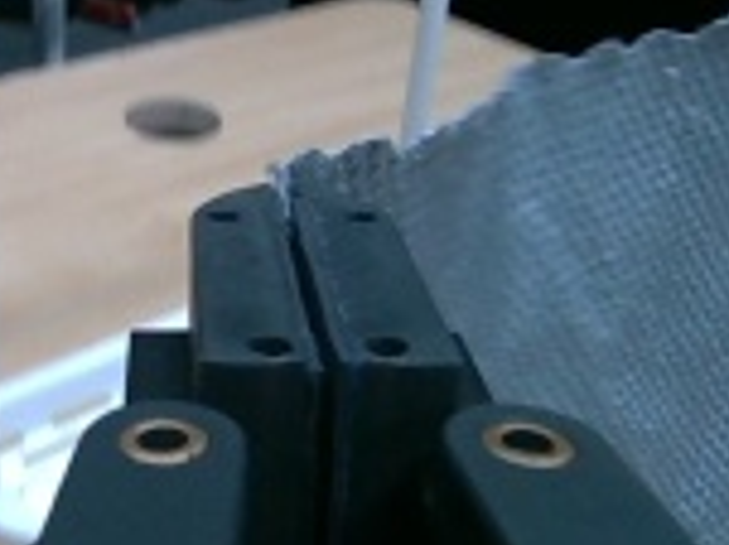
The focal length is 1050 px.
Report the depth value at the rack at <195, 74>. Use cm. 57.2 cm
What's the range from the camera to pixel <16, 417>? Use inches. 11.7 in
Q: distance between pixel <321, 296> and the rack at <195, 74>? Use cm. 50.4 cm
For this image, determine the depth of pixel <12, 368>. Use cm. 34.4 cm
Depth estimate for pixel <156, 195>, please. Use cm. 45.6 cm
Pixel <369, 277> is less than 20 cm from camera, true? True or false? true
